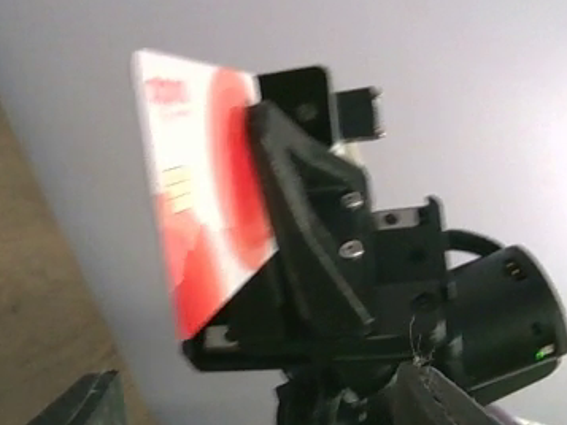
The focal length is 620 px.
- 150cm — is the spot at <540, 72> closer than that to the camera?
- Yes.
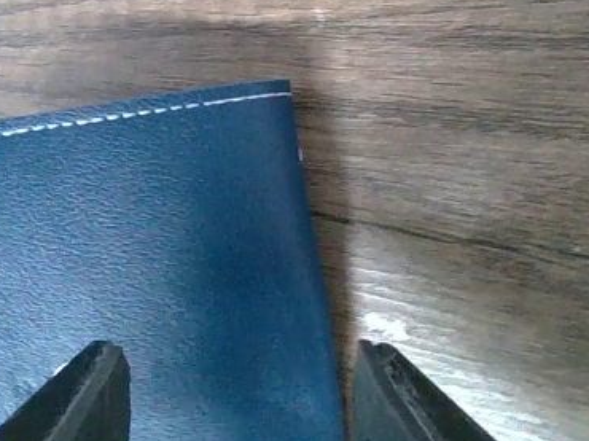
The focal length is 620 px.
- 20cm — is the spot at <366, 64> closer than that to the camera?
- Yes.
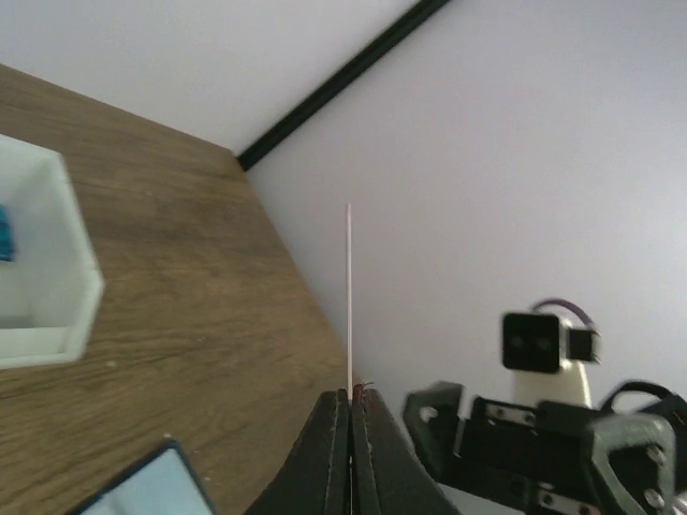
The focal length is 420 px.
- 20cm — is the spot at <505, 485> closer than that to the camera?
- No.
